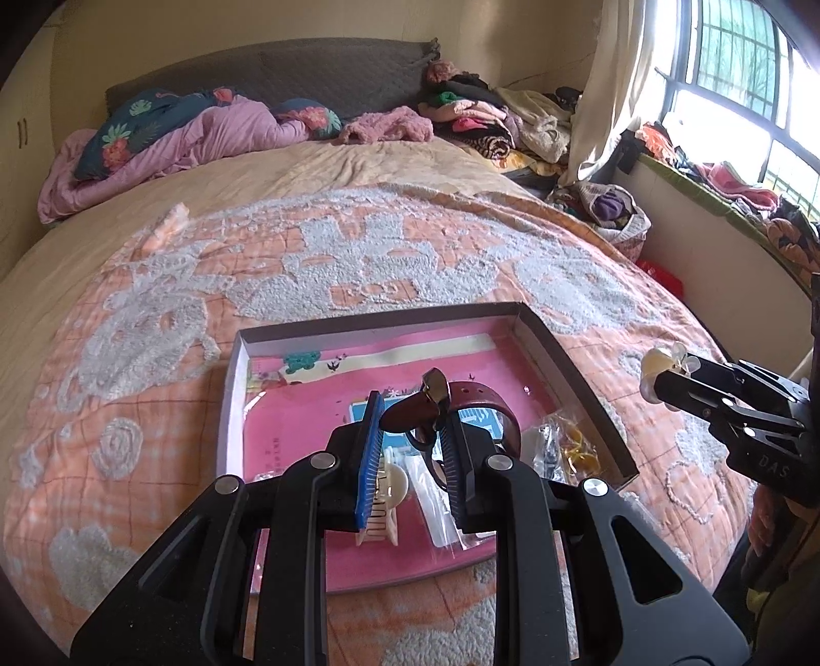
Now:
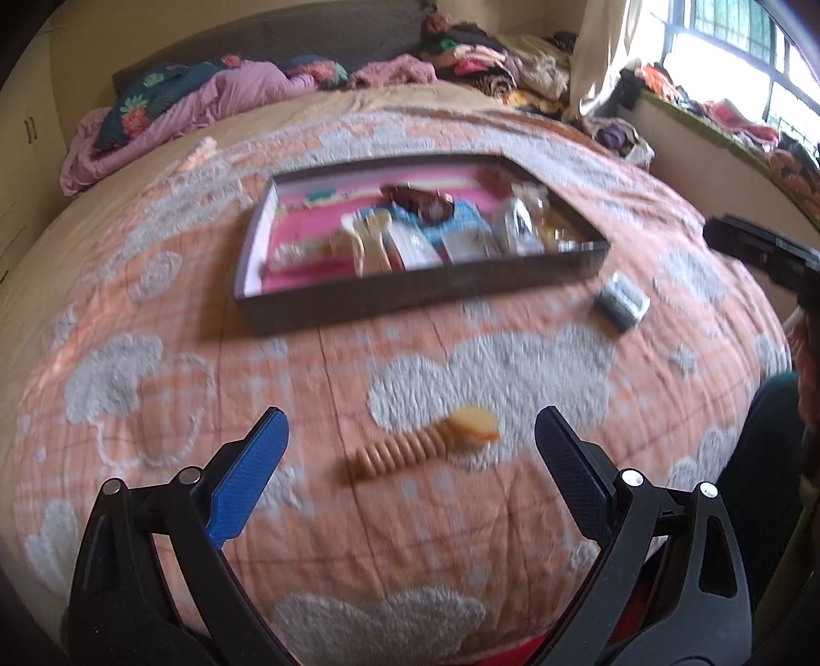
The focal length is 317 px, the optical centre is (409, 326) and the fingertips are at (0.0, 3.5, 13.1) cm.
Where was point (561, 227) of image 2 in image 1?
[591, 441]
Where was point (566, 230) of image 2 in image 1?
[595, 446]
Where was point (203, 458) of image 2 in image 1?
out of view
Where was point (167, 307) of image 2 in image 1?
[138, 508]
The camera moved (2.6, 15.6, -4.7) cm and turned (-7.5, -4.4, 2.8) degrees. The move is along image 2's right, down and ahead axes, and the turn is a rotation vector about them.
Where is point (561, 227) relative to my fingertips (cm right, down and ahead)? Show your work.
Match in image 1: (591, 441)
Lens distortion: too large to triangulate
Estimated depth ≈ 28.3 cm
Right of the camera ≈ 15.4 cm
Down from the camera ≈ -10.1 cm
Offset = (right, down, depth) − fingertips = (15.4, -10.1, 28.3) − (0.0, 3.5, 13.1) = (15.4, -13.6, 15.2) cm
Between the fingers? no
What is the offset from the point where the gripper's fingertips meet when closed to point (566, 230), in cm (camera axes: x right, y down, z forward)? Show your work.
Match in image 1: (595, 446)
Lens distortion: too large to triangulate
Estimated depth ≈ 27.7 cm
Right of the camera ≈ 15.6 cm
Down from the camera ≈ -9.6 cm
Offset = (right, down, depth) − fingertips = (15.6, -9.6, 27.7) − (0.0, 3.5, 13.1) = (15.6, -13.1, 14.6) cm
Between the fingers? no
